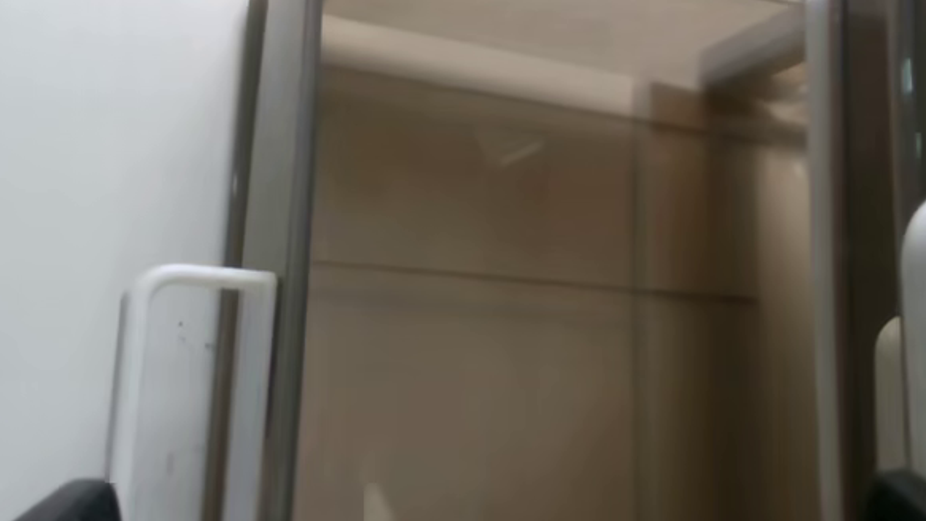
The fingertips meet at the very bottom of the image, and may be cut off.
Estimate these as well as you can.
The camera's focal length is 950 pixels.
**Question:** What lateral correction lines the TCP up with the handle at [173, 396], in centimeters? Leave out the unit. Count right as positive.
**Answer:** -9.2

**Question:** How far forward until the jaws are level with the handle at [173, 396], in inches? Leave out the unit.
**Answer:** 6.2

